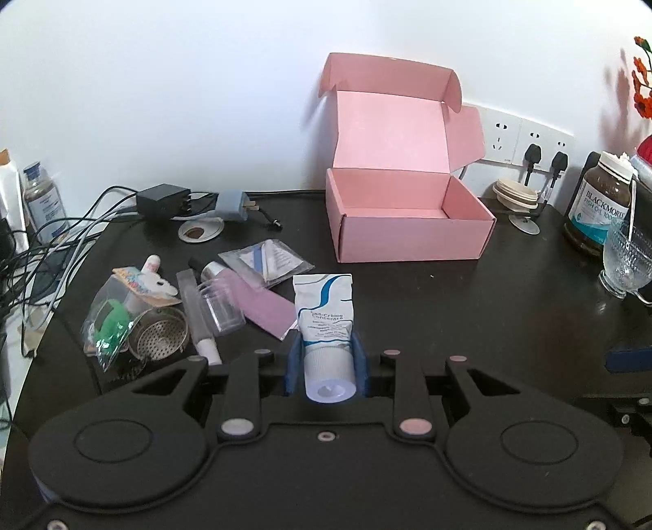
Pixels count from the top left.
Operator: Tell me: the silver packet at pixel x=268, y=259 or the white cream tube at pixel x=323, y=309, which is nearer the camera?
Robot: the white cream tube
Operator: Which one is closer to the lens, the black adapter at pixel x=162, y=200 or the metal strainer at pixel x=161, y=336, in this image?
Robot: the metal strainer
Operator: Give me the range from the camera to the black desk at pixel x=448, y=309.
Robot: 27.1 centimetres
Operator: Now determine: the purple sachet at pixel x=267, y=307 or pixel x=390, y=438, which is farther from the camera?
Robot: the purple sachet at pixel x=267, y=307
